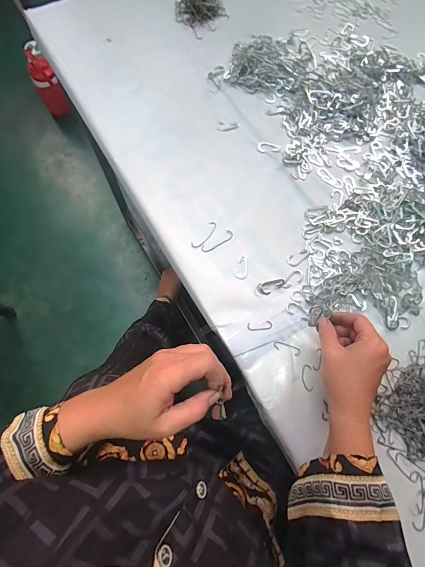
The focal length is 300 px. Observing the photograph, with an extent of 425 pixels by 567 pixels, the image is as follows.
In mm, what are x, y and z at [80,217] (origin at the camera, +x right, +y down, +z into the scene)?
(-601, -298, 1380)

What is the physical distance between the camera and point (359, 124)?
0.527 m

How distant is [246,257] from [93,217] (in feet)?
3.697

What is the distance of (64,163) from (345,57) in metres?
1.307

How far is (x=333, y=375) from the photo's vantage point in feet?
1.061

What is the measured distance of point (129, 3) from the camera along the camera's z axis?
0.618m

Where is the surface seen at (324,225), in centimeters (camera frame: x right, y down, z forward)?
(17.3, -9.0, 46.9)

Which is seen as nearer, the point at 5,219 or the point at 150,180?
the point at 150,180

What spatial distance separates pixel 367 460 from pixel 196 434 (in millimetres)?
248

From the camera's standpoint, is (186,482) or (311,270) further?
(311,270)

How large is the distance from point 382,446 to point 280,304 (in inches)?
8.55

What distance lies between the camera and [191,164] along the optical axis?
1.660ft

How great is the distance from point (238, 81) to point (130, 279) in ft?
2.896

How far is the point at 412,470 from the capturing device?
0.376 meters

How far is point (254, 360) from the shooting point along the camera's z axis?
406 mm

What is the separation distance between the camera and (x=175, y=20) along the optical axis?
60.6cm

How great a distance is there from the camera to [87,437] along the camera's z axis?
0.863 ft

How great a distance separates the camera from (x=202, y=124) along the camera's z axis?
53.0cm

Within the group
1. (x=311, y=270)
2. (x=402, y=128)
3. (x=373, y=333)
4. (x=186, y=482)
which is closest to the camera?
(x=186, y=482)

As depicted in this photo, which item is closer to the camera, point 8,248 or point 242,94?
point 242,94

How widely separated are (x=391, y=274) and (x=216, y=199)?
285 millimetres

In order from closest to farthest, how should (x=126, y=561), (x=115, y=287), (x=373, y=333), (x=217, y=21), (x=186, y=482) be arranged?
1. (x=126, y=561)
2. (x=186, y=482)
3. (x=373, y=333)
4. (x=217, y=21)
5. (x=115, y=287)

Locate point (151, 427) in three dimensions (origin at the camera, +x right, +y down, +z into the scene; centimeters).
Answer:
(-5.1, 12.0, 25.3)
